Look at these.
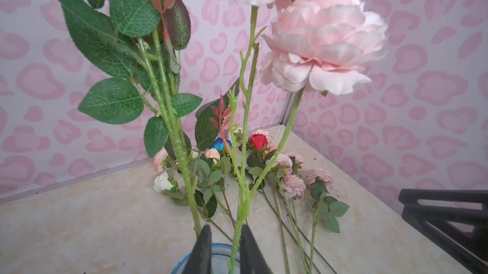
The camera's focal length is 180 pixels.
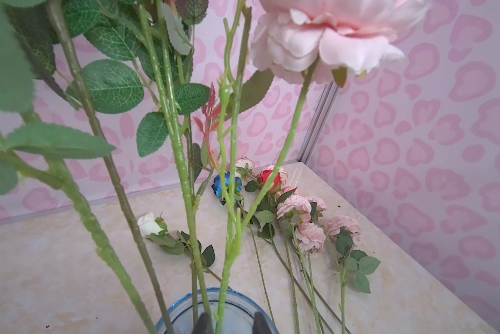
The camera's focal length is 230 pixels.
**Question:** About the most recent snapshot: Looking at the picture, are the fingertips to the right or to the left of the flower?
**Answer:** Left

